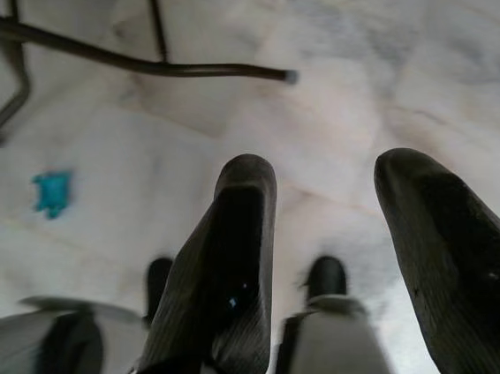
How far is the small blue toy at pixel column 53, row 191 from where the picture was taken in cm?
The distance between the lens and the small blue toy at pixel column 53, row 191 is 66.9 cm.

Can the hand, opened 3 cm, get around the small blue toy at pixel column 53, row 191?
Nope.

